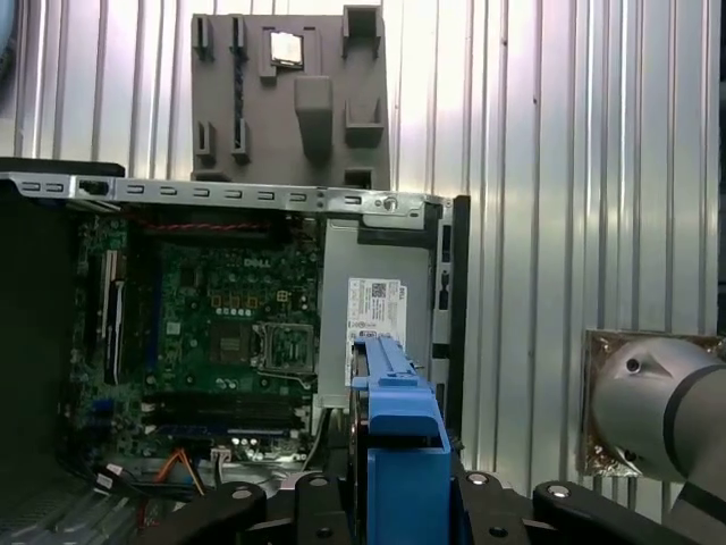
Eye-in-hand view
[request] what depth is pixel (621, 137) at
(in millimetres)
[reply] 514 millimetres
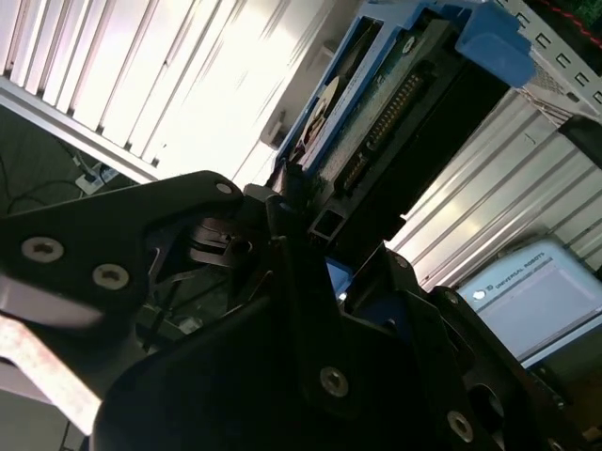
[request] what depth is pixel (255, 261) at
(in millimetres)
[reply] 111 millimetres
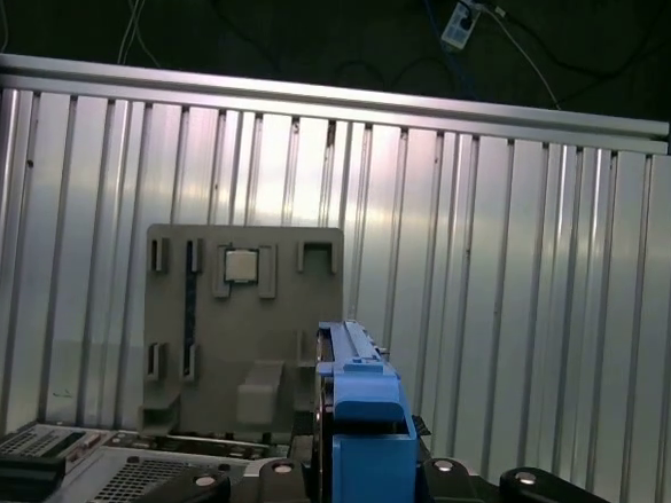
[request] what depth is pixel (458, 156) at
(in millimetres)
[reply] 511 millimetres
